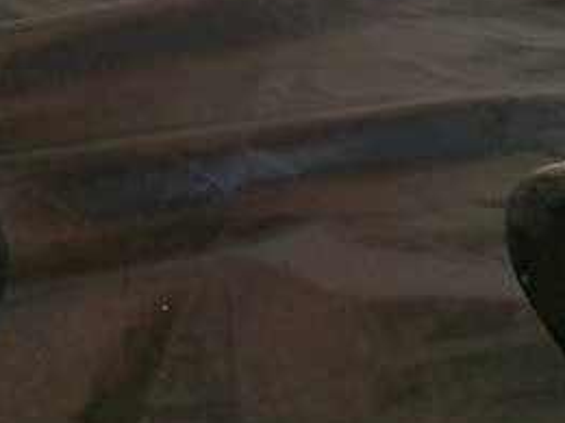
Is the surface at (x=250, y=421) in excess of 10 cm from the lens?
Yes
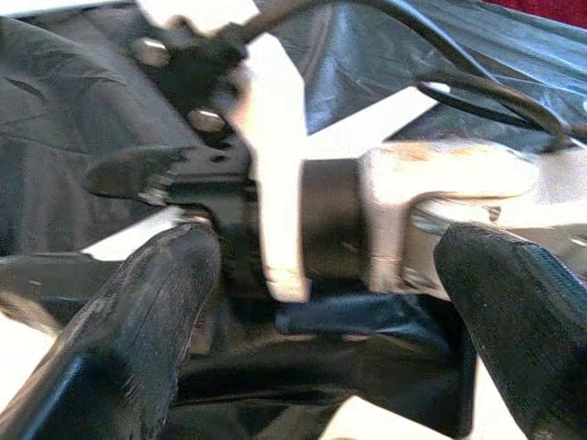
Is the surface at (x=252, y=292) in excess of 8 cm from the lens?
Yes
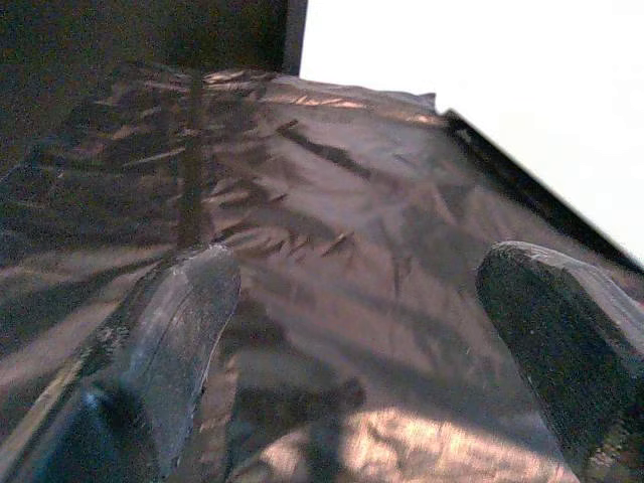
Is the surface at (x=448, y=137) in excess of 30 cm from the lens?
Yes
